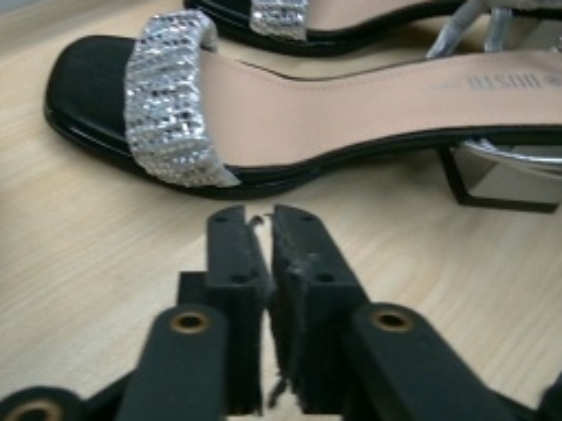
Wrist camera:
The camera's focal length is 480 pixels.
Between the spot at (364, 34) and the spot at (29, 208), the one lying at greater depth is the spot at (364, 34).
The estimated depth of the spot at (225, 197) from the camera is 200 mm.
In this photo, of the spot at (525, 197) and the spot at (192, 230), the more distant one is the spot at (525, 197).
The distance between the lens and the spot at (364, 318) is 71 mm.
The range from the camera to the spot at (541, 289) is 206 mm.
